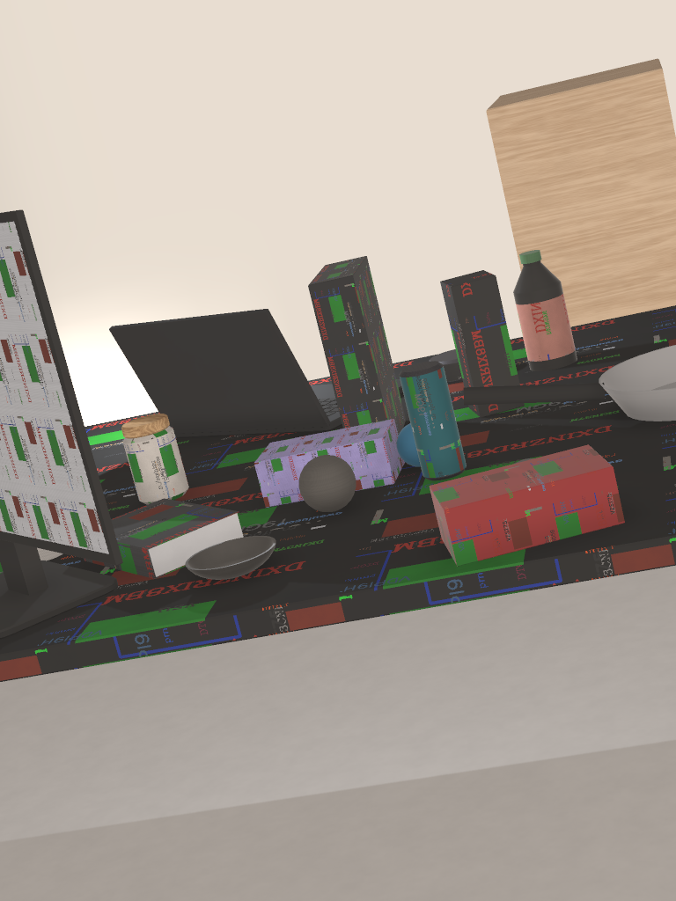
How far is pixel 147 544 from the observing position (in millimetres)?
1918

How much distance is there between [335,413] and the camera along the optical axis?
2.464m

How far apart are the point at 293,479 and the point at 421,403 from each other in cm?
19.2

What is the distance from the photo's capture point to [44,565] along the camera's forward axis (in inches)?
80.28

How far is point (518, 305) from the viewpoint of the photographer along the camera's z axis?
245.2cm

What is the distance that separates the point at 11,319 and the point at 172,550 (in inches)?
13.99

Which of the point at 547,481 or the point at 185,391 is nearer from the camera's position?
the point at 547,481

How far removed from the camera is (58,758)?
405.6cm

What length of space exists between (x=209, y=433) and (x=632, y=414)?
742 millimetres

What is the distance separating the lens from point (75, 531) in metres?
1.744

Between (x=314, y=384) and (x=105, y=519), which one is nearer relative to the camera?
(x=105, y=519)

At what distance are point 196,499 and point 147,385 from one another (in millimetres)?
407

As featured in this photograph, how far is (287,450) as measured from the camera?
209.3cm

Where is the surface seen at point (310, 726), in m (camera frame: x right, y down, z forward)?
(-0.063, 0.623, 3.872)

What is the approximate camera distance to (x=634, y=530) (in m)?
1.669

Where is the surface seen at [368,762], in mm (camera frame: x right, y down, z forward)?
(64, 656, 3605)

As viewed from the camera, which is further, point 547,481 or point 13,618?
point 13,618
